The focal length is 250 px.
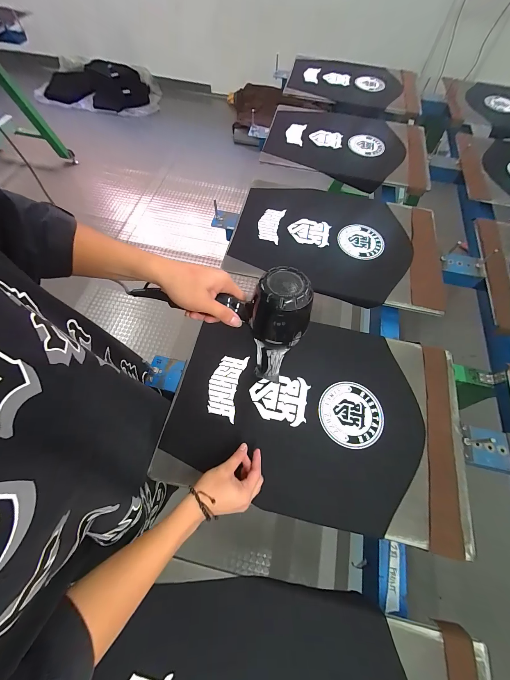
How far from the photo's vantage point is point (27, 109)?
175.7 centimetres

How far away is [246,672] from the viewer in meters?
0.37

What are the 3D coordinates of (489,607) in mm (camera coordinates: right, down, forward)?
(854, 973, 910)

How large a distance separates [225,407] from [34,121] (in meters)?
2.56

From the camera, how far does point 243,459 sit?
17.36 inches

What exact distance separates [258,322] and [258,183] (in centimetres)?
66.6

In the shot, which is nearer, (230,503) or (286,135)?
(230,503)

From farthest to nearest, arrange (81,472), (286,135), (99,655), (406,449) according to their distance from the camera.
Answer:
(286,135)
(406,449)
(99,655)
(81,472)

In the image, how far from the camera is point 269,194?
32.68 inches

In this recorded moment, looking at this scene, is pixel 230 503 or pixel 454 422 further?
pixel 454 422

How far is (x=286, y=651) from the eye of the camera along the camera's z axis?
1.287 feet

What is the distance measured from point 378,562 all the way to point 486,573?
969mm

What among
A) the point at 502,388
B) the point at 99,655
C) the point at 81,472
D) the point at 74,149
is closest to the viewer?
the point at 81,472

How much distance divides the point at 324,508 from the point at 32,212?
63.4 centimetres

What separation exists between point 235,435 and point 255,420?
0.182ft

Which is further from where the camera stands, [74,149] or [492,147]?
[74,149]

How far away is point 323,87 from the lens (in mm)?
1212

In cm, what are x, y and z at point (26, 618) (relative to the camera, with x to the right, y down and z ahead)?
(-19.6, 23.9, 21.5)

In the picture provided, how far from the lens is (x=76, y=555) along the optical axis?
0.30 meters

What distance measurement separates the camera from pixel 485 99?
1117mm

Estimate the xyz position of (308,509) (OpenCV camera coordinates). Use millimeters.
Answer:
(100, 317, 468)

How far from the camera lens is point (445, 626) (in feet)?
1.34

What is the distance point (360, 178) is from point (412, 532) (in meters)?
1.04
